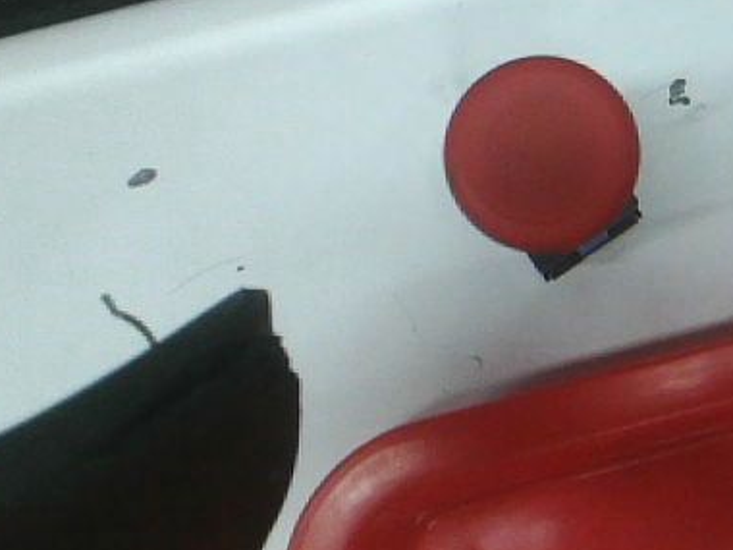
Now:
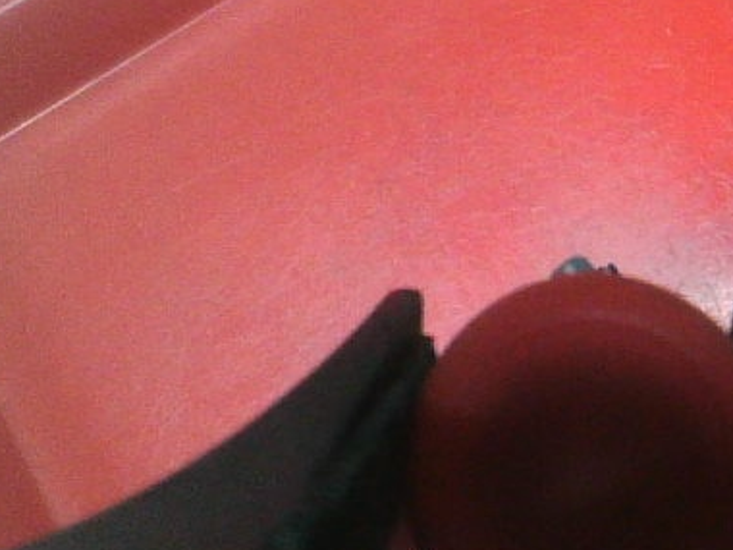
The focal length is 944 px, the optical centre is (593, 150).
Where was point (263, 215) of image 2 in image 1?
out of view
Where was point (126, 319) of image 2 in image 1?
out of view
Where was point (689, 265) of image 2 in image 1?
out of view
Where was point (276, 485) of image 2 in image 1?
on the gripper
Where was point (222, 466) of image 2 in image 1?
on the gripper
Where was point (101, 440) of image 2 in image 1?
out of view
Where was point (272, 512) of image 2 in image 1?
on the gripper
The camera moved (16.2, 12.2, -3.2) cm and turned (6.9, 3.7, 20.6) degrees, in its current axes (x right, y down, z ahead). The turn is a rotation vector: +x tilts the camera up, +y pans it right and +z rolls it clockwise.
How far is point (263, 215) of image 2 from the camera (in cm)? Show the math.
In image 1: out of view, so can't triangulate
Depth by eye: about 24.8 cm
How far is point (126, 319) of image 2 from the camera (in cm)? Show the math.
In image 1: out of view, so can't triangulate
Depth by eye: about 24.1 cm
